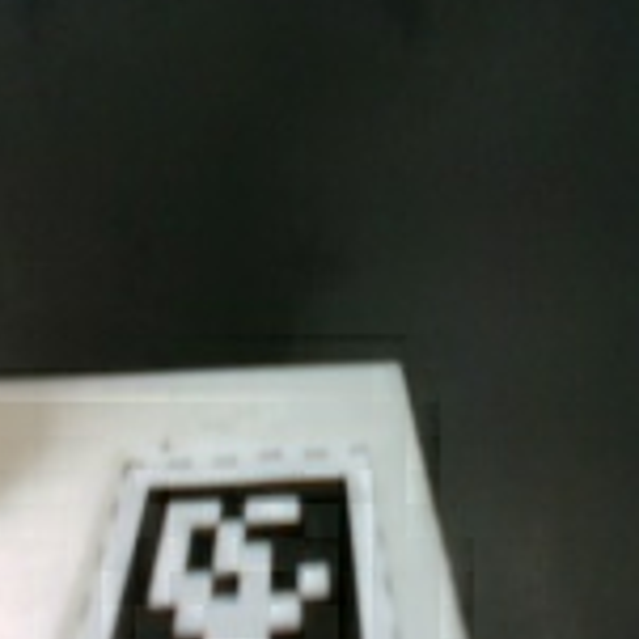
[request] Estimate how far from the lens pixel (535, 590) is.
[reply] 13.7 centimeters
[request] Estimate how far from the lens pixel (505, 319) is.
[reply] 12.6 centimeters
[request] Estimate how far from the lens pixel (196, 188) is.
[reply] 12.1 centimeters
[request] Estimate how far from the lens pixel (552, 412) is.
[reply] 13.0 centimeters
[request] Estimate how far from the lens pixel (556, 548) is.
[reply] 13.6 centimeters
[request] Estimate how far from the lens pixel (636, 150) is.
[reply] 12.1 centimeters
